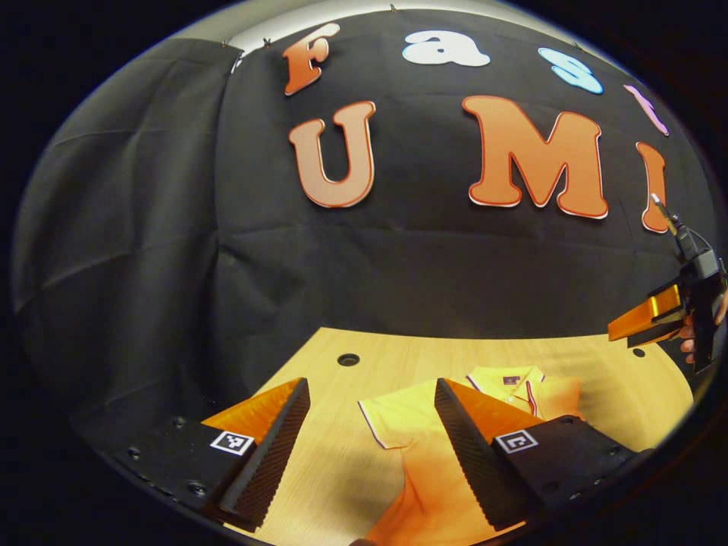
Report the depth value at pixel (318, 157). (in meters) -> Somewhere near 0.579 meters.
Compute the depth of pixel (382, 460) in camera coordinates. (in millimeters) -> Approximately 260 millimeters.
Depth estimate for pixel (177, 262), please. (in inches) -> Approximately 22.2 inches.
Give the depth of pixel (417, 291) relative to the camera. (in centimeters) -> It's 61.0 centimeters away.
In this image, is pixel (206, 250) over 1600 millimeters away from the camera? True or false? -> False.
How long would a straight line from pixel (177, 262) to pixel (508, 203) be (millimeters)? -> It's about 895 millimeters.
